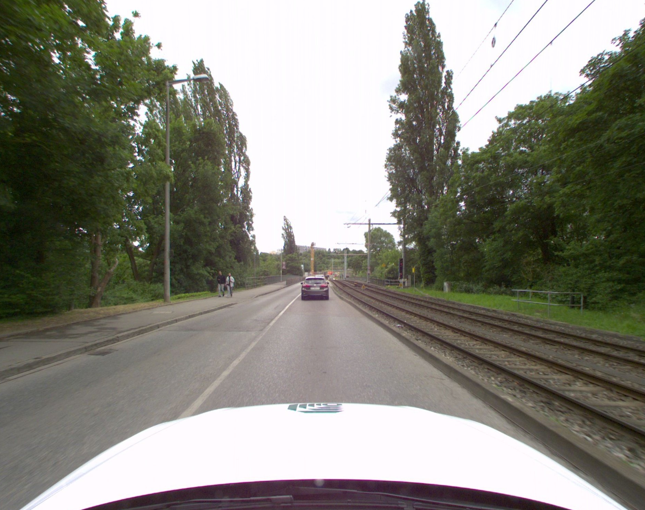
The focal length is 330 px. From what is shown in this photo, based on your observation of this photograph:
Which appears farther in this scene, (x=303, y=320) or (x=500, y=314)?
(x=500, y=314)

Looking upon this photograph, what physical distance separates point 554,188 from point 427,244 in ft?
59.5

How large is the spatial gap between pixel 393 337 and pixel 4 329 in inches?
391

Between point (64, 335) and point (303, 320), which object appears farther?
point (303, 320)

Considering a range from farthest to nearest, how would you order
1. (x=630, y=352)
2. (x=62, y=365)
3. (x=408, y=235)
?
1. (x=408, y=235)
2. (x=630, y=352)
3. (x=62, y=365)

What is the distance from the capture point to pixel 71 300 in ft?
36.2

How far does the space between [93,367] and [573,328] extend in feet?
47.3

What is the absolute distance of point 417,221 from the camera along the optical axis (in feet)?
123

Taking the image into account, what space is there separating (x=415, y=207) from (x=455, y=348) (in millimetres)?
30714

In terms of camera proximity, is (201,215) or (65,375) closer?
(65,375)

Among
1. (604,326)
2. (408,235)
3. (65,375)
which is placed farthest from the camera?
(408,235)

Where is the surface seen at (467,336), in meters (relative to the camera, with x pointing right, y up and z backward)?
(4.58, -2.56, -10.57)

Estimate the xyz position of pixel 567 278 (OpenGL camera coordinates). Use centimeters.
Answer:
(1359, -132, -1905)

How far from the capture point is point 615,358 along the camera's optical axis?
25.6 ft

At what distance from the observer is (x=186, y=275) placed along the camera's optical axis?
27618mm

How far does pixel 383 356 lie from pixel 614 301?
15.8m

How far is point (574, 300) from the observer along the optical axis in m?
16.9

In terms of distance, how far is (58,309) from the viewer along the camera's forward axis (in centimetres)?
1089

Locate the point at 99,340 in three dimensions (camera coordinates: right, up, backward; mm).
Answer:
(-5090, -1915, -7290)

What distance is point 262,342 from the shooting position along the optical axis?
7703mm

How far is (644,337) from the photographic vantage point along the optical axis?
983cm

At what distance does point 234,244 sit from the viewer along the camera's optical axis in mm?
44232

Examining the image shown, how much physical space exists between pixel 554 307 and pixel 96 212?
18.1 metres
